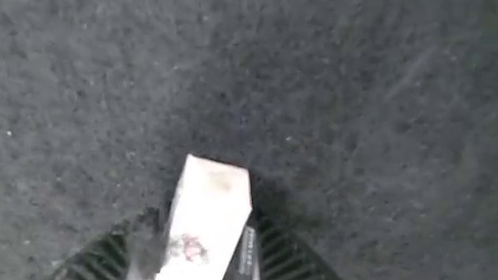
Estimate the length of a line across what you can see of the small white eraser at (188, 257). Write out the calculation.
Actual span ≈ 1.6 cm
Edge pixels: (167, 252), (227, 268)
Apparent span = sqrt((227 - 167)^2 + (268 - 252)^2) = 62 px
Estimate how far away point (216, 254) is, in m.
0.115
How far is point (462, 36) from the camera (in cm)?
9.0
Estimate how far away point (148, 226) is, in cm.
11.4
